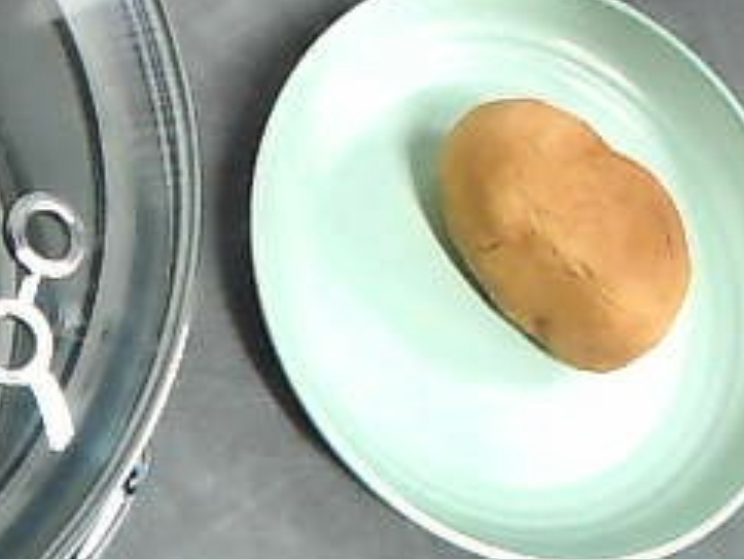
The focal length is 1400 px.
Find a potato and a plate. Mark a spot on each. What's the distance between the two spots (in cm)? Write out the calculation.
Potato: pixel (566, 233), depth ≈ 43.7 cm
Plate: pixel (359, 356), depth ≈ 44.6 cm
Difference in the image plane ≈ 7.5 cm
Depth difference = 44.6 - 43.7 = 0.9 cm
Straight-line distance = √(difference in the image plane² + depth difference²) = √(7.5² + 0.9²) = 7.6 cm
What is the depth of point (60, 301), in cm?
28.7
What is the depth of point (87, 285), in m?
0.290
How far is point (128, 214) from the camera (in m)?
0.292
